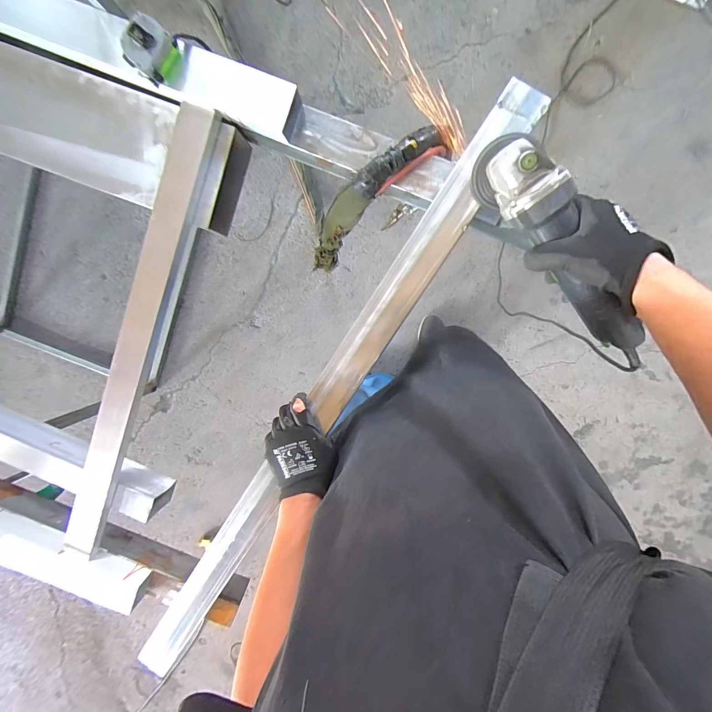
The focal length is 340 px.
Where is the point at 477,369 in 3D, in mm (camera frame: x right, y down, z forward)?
(157, 18, 446)

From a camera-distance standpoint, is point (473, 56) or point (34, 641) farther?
point (34, 641)

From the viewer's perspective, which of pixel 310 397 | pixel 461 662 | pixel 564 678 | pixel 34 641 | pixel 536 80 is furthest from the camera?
pixel 34 641

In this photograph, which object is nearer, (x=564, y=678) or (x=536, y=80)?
(x=564, y=678)

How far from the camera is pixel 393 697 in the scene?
0.598ft

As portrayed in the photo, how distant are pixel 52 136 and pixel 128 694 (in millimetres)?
2323

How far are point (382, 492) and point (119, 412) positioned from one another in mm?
447

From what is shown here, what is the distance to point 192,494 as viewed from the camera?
57.61 inches

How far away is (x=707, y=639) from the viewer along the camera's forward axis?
15.2 cm

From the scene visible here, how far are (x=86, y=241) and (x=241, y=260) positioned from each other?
1.692 ft

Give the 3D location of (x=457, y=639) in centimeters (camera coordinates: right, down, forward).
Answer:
(5.6, 15.6, 18.9)

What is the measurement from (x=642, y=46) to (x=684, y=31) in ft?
0.42

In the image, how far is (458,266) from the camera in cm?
126.0

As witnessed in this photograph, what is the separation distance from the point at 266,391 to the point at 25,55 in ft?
3.50

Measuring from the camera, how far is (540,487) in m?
0.26

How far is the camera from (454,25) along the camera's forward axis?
3.675 ft

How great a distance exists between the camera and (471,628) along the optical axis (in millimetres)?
191

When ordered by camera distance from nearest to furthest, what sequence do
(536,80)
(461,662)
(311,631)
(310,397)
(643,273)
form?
(461,662), (311,631), (643,273), (310,397), (536,80)

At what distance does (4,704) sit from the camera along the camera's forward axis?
1.68m

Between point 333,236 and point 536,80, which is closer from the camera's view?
point 333,236

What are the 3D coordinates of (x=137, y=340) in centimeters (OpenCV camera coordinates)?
(-32.1, -2.2, 50.6)

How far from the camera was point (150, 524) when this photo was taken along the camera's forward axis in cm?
147.9

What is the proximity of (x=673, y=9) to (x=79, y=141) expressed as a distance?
5.531ft
